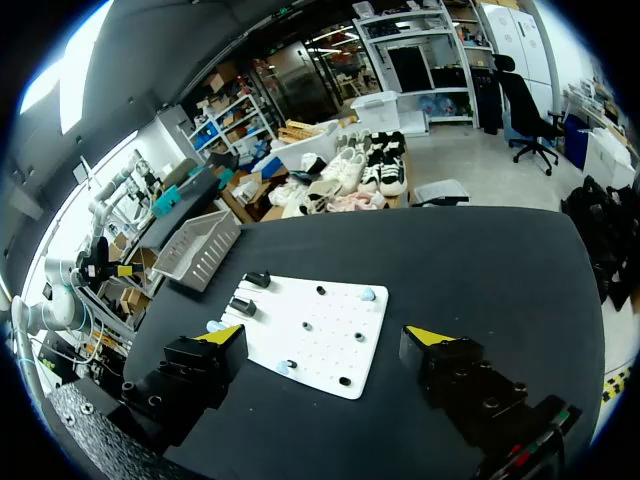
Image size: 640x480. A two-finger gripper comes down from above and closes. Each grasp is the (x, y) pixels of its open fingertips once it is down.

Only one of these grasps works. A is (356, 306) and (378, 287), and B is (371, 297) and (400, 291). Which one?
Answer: A

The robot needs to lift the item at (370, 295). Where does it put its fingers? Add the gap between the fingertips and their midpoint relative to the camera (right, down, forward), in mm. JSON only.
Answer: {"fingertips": [[354, 300], [383, 294]], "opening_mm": 41, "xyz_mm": [61, 64, 281]}

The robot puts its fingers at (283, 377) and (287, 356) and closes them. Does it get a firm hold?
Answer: Yes

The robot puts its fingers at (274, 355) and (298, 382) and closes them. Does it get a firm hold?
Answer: Yes

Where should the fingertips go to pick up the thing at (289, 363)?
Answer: [[278, 359], [295, 377]]

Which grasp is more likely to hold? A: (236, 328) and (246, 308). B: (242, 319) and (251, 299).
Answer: B

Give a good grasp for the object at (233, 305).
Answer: [[239, 326], [257, 294]]

